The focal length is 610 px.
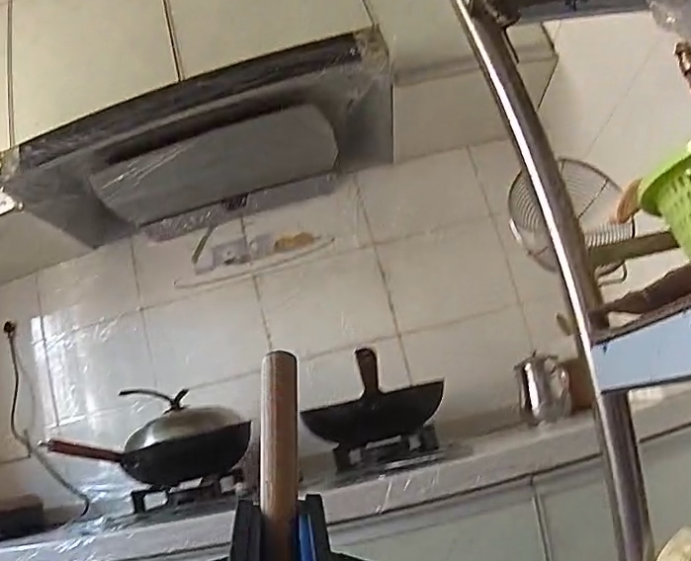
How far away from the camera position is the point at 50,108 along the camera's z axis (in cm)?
134.2

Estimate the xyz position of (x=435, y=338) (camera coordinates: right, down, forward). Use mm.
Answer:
(232, 145, 1552)

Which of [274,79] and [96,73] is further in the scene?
[96,73]

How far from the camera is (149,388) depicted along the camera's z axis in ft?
5.166

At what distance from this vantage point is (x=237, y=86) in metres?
1.180

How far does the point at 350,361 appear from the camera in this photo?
5.102 ft

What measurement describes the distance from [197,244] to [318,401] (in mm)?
551

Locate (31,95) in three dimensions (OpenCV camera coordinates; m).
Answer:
(-0.779, -0.499, 1.359)

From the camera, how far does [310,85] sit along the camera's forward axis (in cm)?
123.5

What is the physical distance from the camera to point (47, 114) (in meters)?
1.340

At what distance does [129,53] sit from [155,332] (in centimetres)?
75.1

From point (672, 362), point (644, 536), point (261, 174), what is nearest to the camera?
point (672, 362)

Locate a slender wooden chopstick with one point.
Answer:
(278, 444)

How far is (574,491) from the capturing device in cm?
91.2

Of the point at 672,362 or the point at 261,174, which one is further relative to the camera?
the point at 261,174

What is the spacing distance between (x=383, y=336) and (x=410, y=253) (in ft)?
0.764

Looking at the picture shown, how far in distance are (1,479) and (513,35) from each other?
72.26 inches

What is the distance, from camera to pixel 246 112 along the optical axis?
1.307 m
